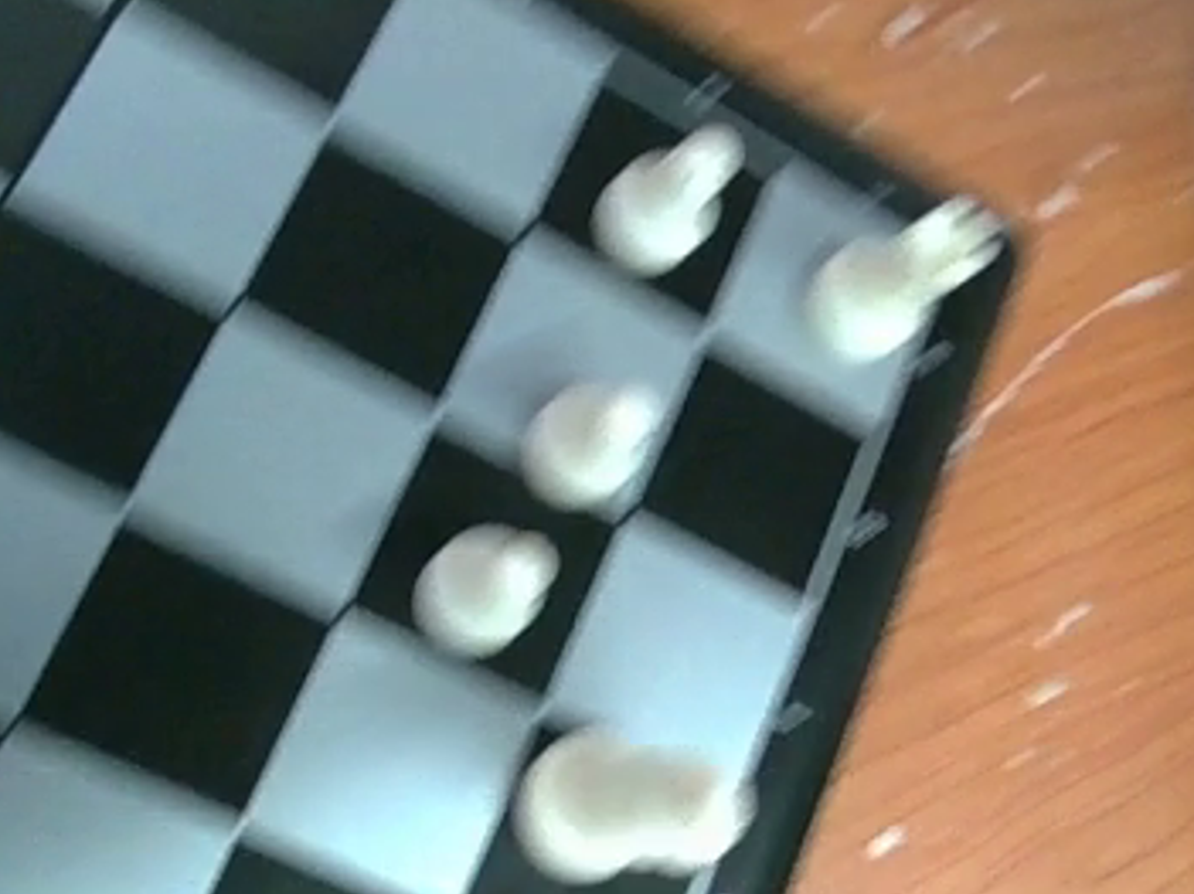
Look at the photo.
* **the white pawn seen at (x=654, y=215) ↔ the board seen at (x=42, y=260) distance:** 3.4 in
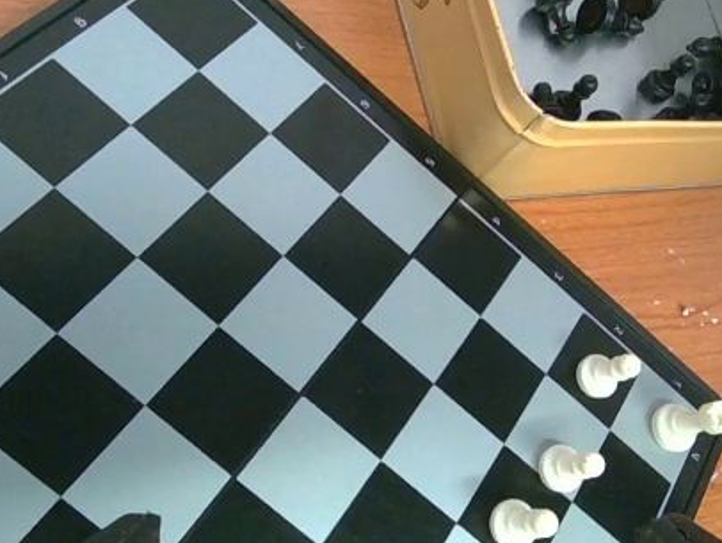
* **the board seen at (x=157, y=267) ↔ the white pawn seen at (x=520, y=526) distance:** 5.3 in
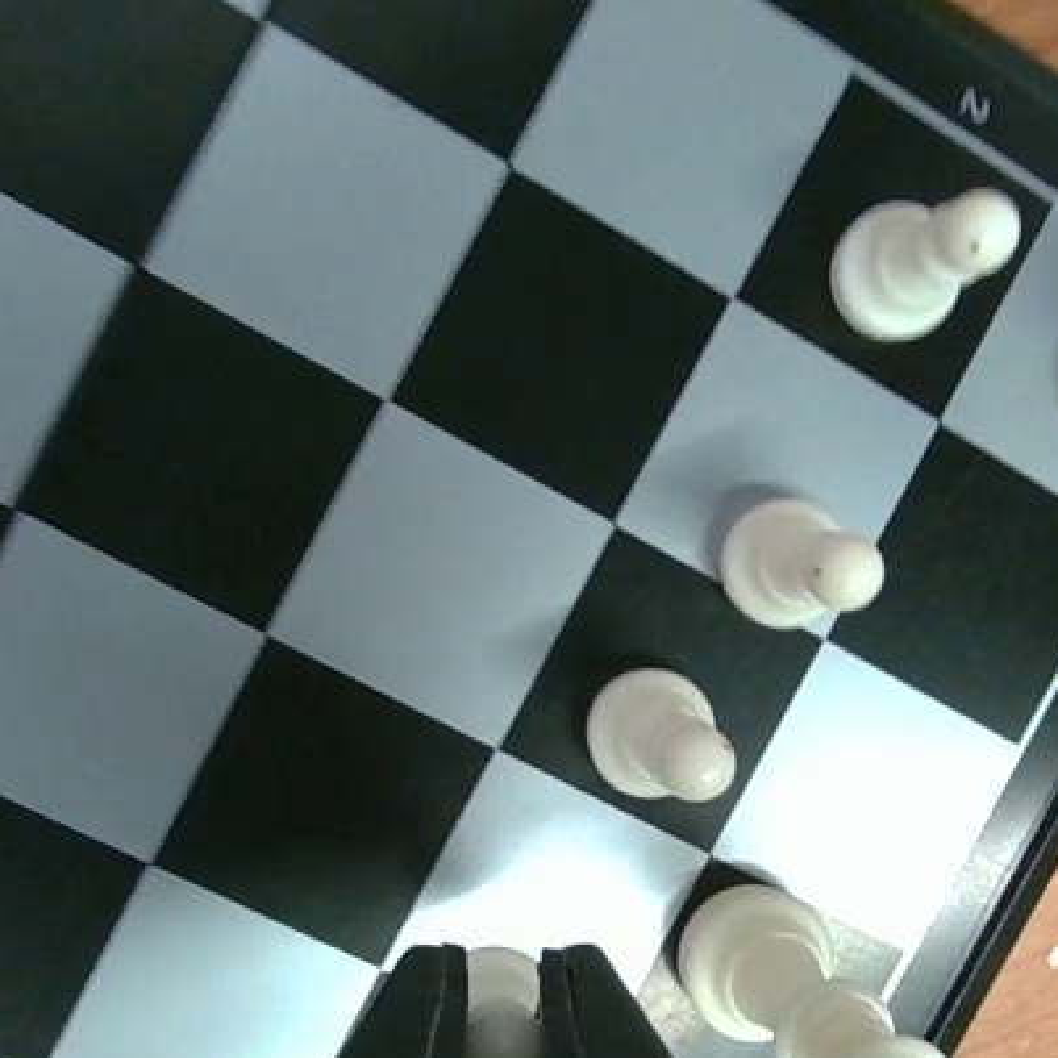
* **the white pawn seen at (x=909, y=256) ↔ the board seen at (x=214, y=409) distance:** 3.3 in
